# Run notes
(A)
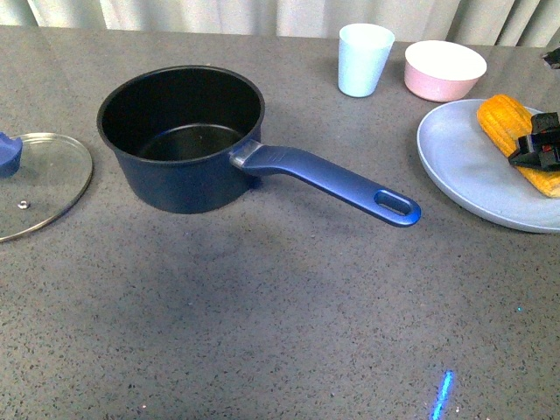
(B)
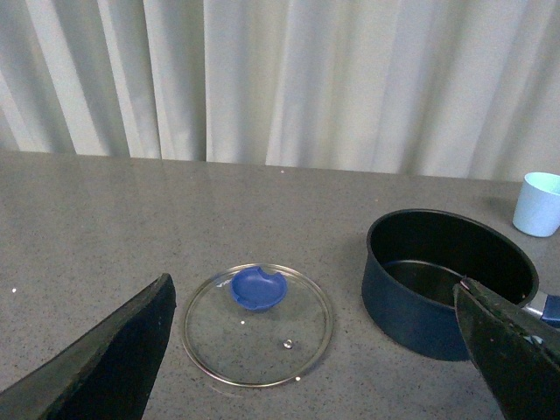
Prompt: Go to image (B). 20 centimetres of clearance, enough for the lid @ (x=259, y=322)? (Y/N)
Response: Y

